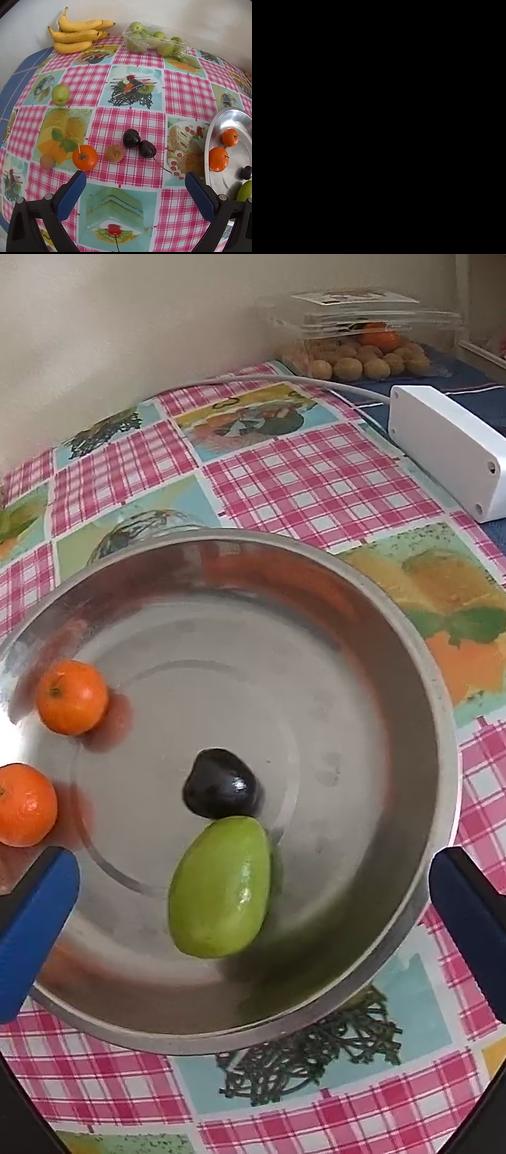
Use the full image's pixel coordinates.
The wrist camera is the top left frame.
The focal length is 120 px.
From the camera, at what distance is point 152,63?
259mm

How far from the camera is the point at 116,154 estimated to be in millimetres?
155

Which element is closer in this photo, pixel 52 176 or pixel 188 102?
pixel 52 176

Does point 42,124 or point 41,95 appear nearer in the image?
point 42,124

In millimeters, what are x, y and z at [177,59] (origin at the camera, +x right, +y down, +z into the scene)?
(139, -193, 276)

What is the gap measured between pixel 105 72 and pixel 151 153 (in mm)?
208

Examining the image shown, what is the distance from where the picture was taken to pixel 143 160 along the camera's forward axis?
171 mm

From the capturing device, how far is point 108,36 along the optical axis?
1.160 feet

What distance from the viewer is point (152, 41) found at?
0.771 feet

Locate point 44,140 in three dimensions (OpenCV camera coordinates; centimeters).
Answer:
(-16.0, 2.4, 19.3)

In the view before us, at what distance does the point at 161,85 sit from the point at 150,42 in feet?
0.410

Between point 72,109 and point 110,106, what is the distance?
0.255ft

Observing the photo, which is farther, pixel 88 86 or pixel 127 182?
pixel 88 86

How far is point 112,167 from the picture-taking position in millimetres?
169

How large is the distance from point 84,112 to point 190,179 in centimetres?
19.8

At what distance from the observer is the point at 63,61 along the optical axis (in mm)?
299

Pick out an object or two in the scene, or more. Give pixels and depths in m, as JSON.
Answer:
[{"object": "tangerine", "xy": [85, 158], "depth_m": 0.146}, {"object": "green fruit", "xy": [60, 94], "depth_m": 0.197}, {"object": "small tan fruit", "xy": [47, 162], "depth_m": 0.156}, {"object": "brown kiwi-like fruit", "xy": [114, 153], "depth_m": 0.155}]

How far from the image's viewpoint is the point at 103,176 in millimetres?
163
